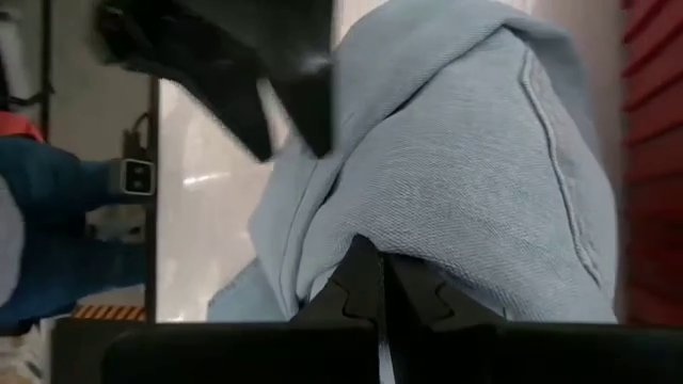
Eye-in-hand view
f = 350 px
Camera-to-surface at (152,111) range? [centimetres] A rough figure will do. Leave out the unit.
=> 48
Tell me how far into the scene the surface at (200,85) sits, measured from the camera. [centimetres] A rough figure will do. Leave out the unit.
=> 14
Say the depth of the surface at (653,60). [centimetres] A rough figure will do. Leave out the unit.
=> 28
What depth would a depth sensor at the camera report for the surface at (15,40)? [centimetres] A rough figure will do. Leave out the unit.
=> 195
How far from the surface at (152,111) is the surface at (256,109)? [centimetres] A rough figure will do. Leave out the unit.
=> 41
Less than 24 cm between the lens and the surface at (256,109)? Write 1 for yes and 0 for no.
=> 1
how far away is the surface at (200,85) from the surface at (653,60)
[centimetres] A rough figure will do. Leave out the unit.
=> 35
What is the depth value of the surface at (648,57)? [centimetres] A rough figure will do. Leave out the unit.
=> 29
